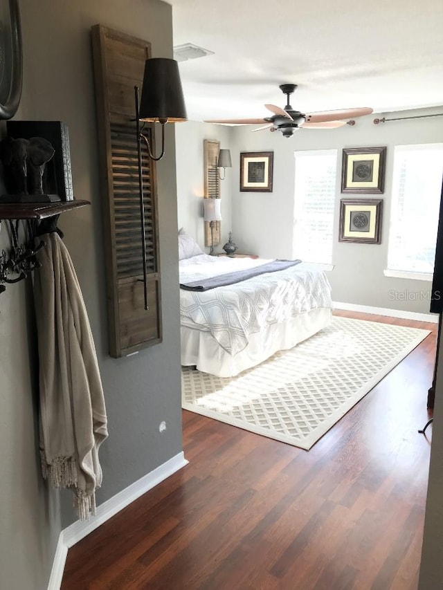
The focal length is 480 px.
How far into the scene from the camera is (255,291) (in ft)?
14.5

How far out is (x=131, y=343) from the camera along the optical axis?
2.41m

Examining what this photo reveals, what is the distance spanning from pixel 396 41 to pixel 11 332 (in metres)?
2.81

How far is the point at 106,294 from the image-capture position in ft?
7.57

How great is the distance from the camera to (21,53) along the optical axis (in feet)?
5.01

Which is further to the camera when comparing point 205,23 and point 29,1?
point 205,23

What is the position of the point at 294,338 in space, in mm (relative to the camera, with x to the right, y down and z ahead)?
(773, 462, 5055)

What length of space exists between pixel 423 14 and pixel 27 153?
2210 mm

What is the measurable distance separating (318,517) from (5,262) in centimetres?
200

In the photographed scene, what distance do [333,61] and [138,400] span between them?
8.84 feet

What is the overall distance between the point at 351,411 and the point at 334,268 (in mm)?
3186

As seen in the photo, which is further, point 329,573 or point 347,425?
point 347,425

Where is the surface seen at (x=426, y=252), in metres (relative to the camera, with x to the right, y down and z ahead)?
(2.53, -0.52, 5.89)

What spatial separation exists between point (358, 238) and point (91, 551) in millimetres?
5066

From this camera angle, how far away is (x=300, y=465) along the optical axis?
9.64 feet

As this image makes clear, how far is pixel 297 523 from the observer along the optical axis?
7.93ft

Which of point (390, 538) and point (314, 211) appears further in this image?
point (314, 211)

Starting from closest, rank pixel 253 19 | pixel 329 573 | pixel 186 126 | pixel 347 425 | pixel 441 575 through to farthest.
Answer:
pixel 441 575 → pixel 329 573 → pixel 253 19 → pixel 347 425 → pixel 186 126

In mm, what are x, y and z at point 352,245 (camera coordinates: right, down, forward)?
(1739, -661, 6328)

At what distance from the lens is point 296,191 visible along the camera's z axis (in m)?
6.69

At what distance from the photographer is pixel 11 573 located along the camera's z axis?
4.57 ft

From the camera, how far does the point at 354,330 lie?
564 centimetres

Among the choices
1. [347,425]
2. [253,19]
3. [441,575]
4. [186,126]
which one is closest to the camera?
[441,575]
